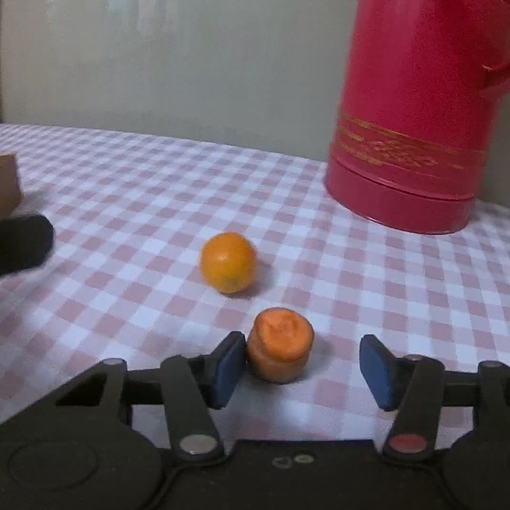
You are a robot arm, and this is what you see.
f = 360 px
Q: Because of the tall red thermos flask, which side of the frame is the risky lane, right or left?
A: right
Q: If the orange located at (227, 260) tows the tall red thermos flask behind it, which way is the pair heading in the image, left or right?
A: left
